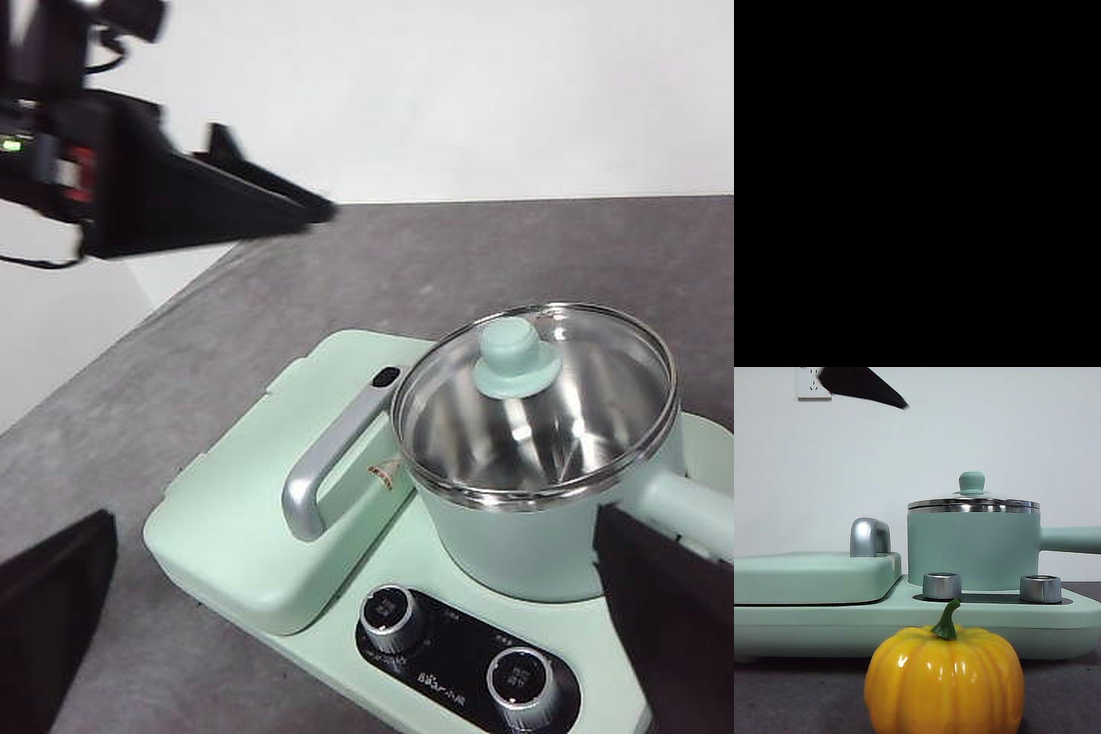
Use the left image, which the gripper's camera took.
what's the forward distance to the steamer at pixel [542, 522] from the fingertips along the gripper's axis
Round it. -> About 0.19 meters
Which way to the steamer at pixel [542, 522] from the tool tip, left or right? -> Right
